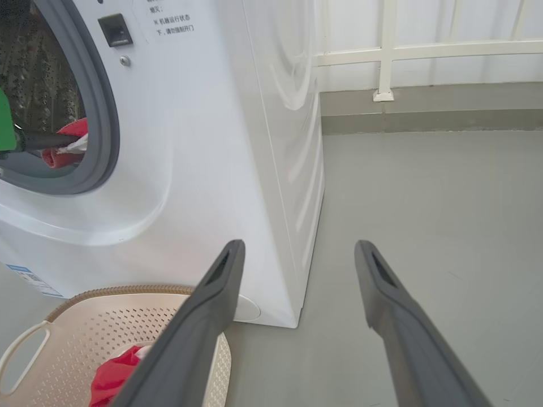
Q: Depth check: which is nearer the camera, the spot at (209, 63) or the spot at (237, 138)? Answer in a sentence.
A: I'd say the spot at (209, 63).
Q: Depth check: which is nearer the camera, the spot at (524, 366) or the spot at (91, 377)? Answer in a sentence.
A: I'd say the spot at (524, 366).
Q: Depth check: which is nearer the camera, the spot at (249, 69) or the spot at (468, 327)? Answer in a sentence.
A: I'd say the spot at (249, 69).
